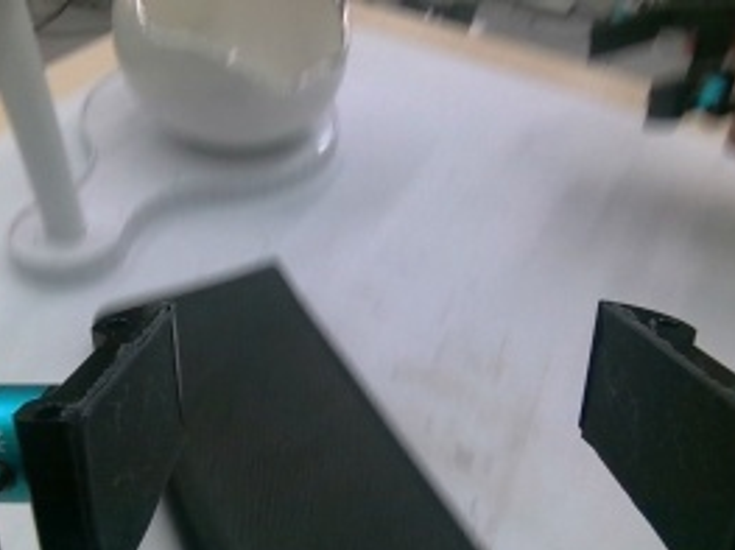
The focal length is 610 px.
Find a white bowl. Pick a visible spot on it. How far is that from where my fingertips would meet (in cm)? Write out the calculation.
Where the fingertips would meet: at (381, 375), depth ≈ 11.4 cm
White bowl: at (233, 62), depth ≈ 30.8 cm
Forward = object depth - fingertip depth = 30.8 - 11.4 = 19.4 cm
Right of the fingertips ≈ -5.9 cm
Down from the fingertips ≈ -14.6 cm
Total distance = √(forward² + right² + down²) = √(19.4² + (-5.9)² + (-14.6)²) = 25.0 cm
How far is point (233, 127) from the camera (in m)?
0.343
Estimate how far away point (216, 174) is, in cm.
35.8
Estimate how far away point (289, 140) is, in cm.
38.8
